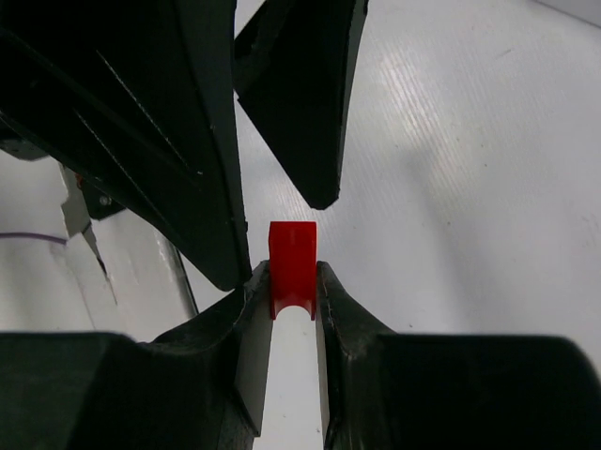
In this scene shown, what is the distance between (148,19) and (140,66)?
1.1cm

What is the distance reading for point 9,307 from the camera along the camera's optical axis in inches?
19.61

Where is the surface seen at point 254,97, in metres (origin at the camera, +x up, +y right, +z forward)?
(0.052, -0.022, 0.154)

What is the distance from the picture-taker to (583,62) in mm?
313

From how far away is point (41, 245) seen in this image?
1.591 feet

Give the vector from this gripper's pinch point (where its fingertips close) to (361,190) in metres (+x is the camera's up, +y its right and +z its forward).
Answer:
(0.050, 0.057, 0.213)

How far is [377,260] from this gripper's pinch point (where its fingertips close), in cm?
22.2

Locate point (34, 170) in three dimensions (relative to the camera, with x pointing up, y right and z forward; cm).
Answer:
(7.1, -36.6, 48.8)

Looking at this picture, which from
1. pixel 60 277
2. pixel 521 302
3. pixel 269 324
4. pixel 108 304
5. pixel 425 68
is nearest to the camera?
pixel 269 324

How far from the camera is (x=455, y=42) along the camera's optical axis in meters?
0.340

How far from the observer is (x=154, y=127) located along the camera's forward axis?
0.087 metres

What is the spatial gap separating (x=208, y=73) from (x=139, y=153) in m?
0.034

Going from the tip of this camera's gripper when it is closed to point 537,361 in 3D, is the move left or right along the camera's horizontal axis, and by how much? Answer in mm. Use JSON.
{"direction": "right", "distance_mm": 27}

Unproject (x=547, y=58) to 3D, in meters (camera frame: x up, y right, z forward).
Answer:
(0.144, 0.210, 0.320)

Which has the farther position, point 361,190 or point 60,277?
point 60,277

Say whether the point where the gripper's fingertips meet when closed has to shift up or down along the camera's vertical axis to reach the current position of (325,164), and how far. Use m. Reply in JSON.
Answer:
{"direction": "up", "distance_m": 0.042}

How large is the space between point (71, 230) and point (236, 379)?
0.516 m

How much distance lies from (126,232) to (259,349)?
0.420 metres

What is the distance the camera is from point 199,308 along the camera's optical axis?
1.345ft

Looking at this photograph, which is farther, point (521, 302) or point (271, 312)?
point (521, 302)

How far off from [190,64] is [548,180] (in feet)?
1.117

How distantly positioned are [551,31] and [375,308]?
29.4 centimetres

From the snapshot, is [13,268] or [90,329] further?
[13,268]

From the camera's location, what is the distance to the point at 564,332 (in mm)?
314

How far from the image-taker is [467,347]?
0.033 metres

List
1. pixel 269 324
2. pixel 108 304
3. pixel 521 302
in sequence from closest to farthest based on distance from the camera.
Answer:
pixel 269 324
pixel 521 302
pixel 108 304

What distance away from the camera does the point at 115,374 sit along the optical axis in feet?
0.106
